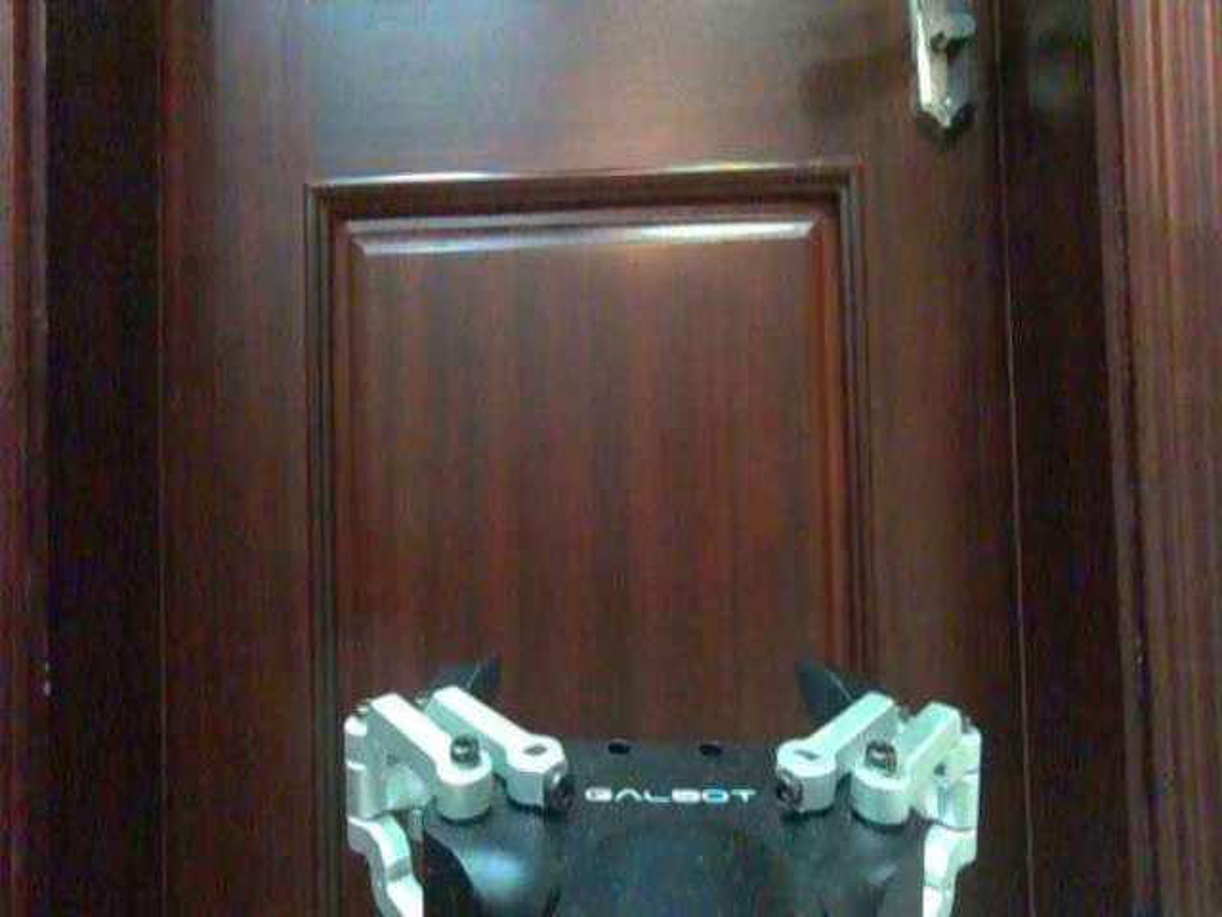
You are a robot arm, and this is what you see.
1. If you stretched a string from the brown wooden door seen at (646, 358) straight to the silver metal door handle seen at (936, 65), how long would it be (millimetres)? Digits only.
287
